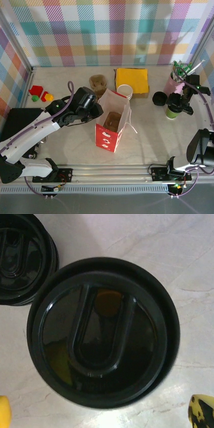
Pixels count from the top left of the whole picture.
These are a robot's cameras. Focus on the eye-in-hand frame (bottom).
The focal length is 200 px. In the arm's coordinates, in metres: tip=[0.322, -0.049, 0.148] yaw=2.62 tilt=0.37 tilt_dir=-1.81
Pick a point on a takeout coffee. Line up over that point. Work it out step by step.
Takeout coffee: pixel (103, 331)
Going straight down, the gripper lands at: (101, 393)
Gap right in the picture ≈ 0.003 m
Gap up in the picture ≈ 0.034 m
Picture right, in the arm's axes = (cos(yaw), sin(yaw)) = (cos(2.62), sin(2.62)) = (-0.867, 0.498)
Picture up, in the arm's axes = (-sin(yaw), cos(yaw)) = (-0.498, -0.867)
Move = gap right × picture right + gap up × picture up = 0.003 × (-0.867, 0.498) + 0.034 × (-0.498, -0.867) = (-0.020, -0.028) m
Target = tip + move = (0.322, -0.049) + (-0.020, -0.028) = (0.302, -0.077) m
Distance to move = √((-0.020)² + (-0.028)²) = 0.034 m
Lined up already (within 0.02 m)? 0.034 ≥ 0.02, so no
